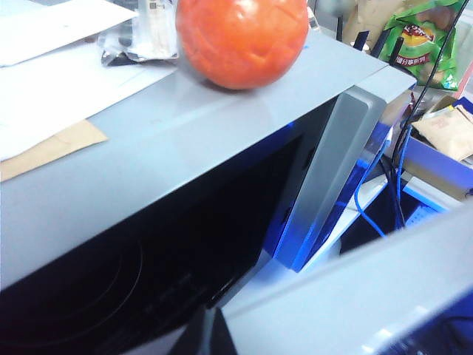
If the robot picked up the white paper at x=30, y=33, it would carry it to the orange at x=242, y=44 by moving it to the right in the frame.
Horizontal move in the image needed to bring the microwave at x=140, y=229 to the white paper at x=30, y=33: left.
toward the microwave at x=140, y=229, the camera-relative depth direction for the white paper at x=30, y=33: closer
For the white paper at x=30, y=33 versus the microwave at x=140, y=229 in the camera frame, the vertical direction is up.
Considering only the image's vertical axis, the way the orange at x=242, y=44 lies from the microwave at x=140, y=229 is up.
